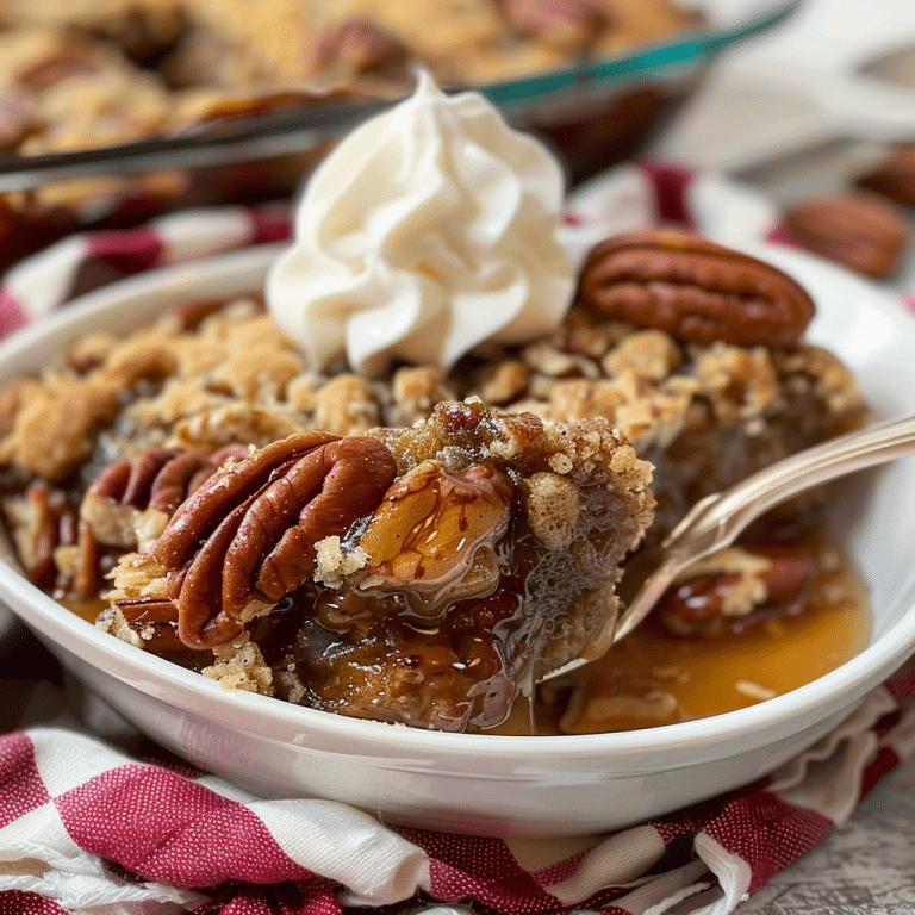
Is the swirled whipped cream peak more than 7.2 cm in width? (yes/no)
No.

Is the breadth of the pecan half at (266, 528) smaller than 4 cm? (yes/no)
Yes.

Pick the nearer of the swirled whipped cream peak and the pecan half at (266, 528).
Pretty sure it's the pecan half.

